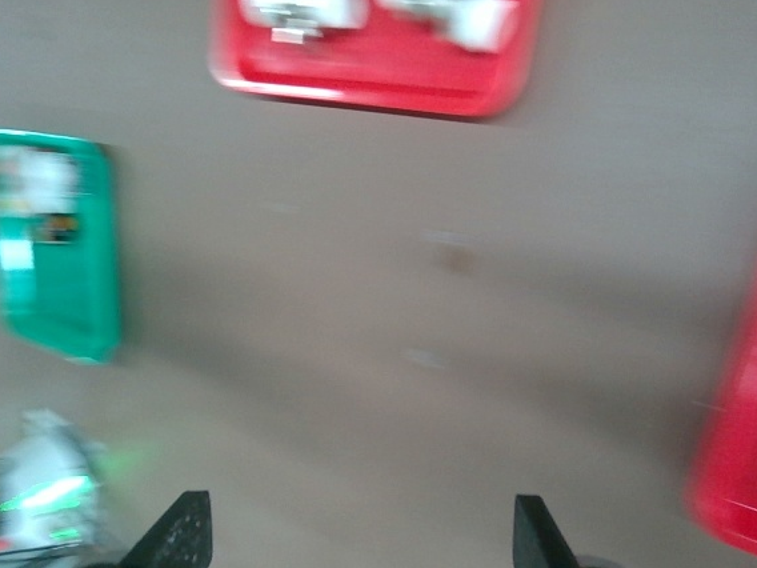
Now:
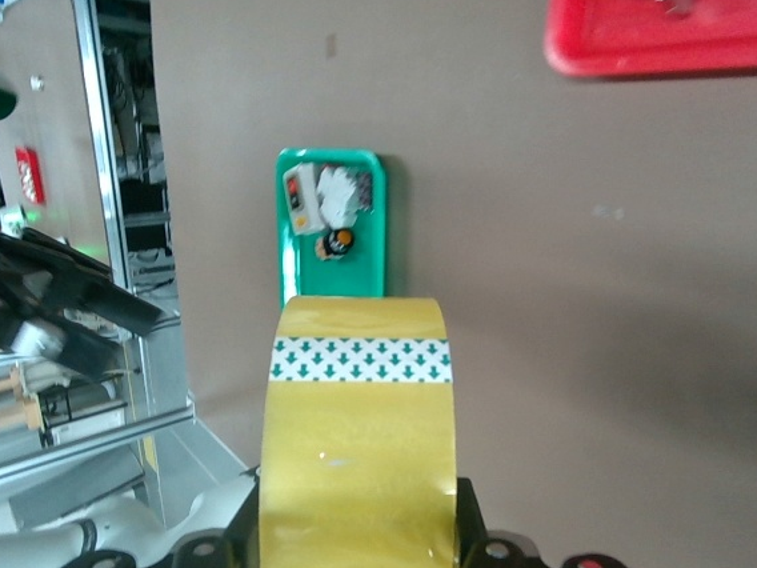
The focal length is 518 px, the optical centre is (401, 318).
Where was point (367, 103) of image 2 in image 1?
[81, 92]
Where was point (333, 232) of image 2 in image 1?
[55, 217]
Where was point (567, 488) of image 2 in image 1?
[276, 438]
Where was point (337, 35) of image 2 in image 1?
[44, 18]
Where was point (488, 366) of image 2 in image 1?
[208, 339]
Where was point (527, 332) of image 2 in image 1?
[234, 307]
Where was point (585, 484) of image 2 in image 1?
[289, 432]
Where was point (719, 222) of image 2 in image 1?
[352, 213]
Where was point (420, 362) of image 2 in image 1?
moved
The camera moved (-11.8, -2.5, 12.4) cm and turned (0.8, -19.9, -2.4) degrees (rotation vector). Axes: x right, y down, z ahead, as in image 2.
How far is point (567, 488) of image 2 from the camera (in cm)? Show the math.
Same point in image 1: (276, 438)
Lens distortion: small
Corrected for the turn = (276, 438) rotated by (-0.8, 19.9, 2.4) degrees = (453, 441)
Shift in x = 453 - 567 = -114 px
Pixels from centre = 453 - 401 = 52 px
Depth = (focal length * move right - pixels from centre * move ahead) / shift = (518 * (-11.8) - 52 * 12.4) / (-114) = (-6112.4 - 644.8) / (-114) = -6757.2 / (-114) = 59.3 cm
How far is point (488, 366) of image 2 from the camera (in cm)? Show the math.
Same point in image 1: (208, 339)
Lens distortion: small
Corrected for the turn = (208, 339) rotated by (-0.8, 19.9, 2.4) degrees = (395, 341)
Shift in x = 395 - 488 = -93 px
Pixels from centre = 395 - 401 = -6 px
Depth = (focal length * move right - pixels from centre * move ahead) / shift = (518 * (-11.8) - (-6) * 12.4) / (-93) = (-6112.4 - (-74.4)) / (-93) = -6038 / (-93) = 64.9 cm
